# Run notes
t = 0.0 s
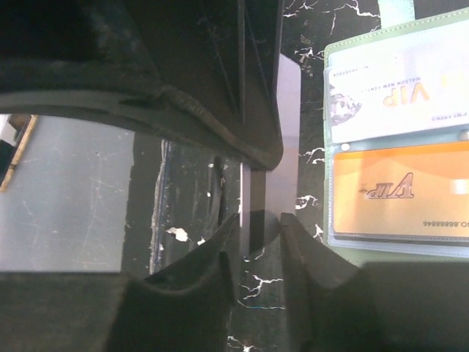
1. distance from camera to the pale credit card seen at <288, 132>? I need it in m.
0.137 m
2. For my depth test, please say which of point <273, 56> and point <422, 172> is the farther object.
point <422, 172>
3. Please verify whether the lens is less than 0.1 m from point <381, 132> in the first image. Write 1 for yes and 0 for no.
0
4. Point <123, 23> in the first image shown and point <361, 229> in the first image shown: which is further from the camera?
point <361, 229> in the first image shown
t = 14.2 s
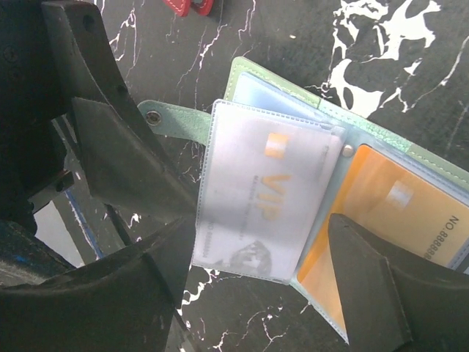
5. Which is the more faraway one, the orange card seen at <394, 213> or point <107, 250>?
point <107, 250>
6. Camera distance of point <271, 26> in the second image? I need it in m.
0.163 m
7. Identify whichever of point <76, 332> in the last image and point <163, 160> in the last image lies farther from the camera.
point <163, 160> in the last image
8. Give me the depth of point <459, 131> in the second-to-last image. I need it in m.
0.170 m
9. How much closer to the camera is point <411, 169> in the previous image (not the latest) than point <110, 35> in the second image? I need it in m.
0.098 m
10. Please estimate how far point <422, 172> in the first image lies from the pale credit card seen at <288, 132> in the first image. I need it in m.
0.101 m
